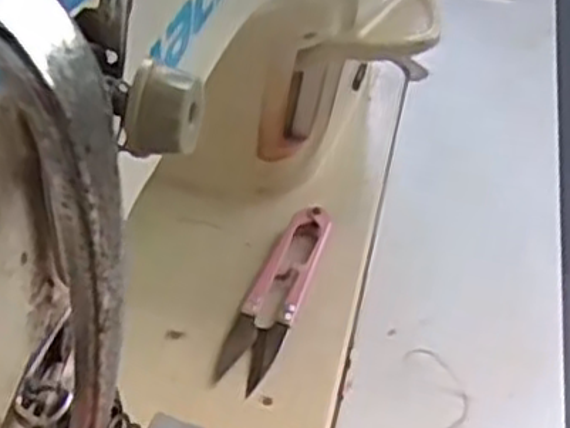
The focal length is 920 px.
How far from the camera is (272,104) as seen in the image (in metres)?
0.390

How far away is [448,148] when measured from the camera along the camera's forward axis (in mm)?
481

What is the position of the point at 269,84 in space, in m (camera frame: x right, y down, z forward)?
(-0.006, -0.054, 0.380)

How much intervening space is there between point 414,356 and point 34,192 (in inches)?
9.57

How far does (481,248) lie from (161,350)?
0.153 m

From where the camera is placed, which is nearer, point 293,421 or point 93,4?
point 93,4

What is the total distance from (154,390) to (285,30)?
0.145 metres

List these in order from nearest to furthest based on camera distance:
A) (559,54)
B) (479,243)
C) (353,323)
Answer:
(353,323) < (479,243) < (559,54)

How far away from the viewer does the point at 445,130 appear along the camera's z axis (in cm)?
49.1

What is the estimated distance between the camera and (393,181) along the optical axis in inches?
18.04

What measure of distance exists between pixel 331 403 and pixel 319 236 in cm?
8.8

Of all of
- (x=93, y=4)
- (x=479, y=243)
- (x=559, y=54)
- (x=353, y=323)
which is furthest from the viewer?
(x=559, y=54)

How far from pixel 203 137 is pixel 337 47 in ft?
0.256

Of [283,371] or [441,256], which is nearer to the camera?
[283,371]

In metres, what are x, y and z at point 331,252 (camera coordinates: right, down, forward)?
(0.020, 0.017, 0.401)

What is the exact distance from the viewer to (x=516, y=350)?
0.371 metres

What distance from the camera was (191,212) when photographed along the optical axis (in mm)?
418

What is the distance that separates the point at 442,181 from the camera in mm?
460

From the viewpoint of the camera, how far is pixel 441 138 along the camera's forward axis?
1.592 ft

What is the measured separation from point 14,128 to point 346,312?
25.7 centimetres

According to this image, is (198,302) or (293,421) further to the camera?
(198,302)

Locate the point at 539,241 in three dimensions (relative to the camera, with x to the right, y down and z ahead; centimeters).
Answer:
(11.4, 1.2, 42.1)

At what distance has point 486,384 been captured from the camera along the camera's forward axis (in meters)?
0.358
